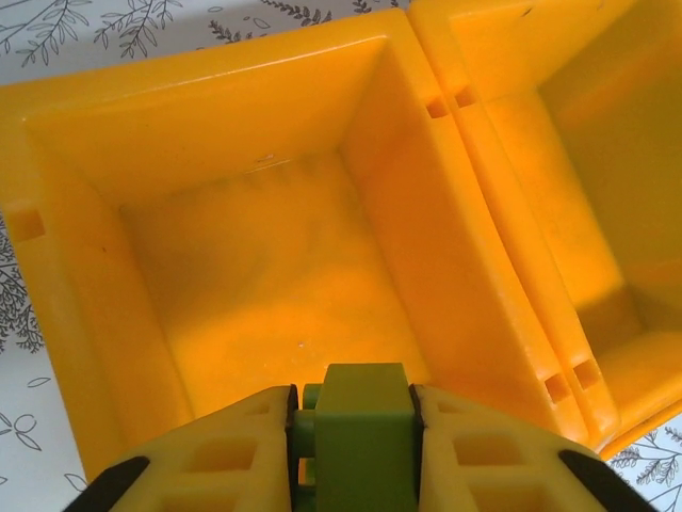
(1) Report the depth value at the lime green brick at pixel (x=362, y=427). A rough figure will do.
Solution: 0.07 meters.
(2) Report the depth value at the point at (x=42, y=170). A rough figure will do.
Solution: 0.10 meters.
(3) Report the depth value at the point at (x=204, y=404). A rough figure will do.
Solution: 0.16 meters.
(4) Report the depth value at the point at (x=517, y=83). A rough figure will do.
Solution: 0.21 meters.
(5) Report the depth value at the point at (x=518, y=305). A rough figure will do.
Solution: 0.12 meters.
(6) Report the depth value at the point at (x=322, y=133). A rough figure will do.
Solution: 0.17 meters.
